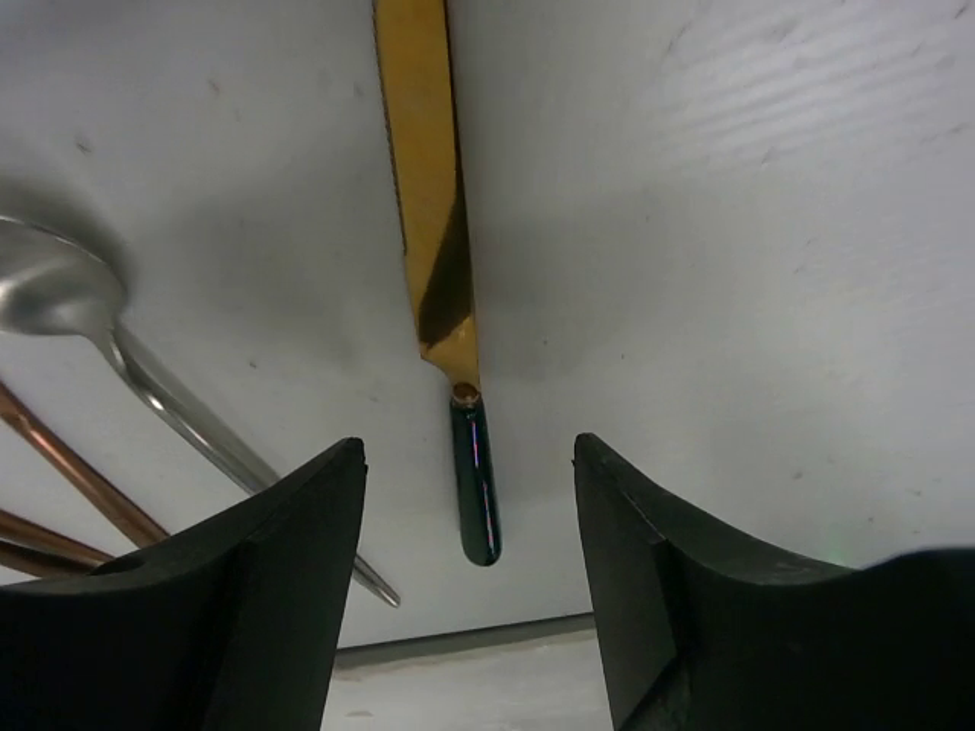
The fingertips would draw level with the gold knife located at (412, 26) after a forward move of 29 millimetres.
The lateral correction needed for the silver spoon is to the left.
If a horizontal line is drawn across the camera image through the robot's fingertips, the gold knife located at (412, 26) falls above it.
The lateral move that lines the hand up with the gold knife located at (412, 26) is 8 millimetres left.
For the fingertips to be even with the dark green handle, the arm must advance 16 millimetres.
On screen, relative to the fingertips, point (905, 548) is lower.
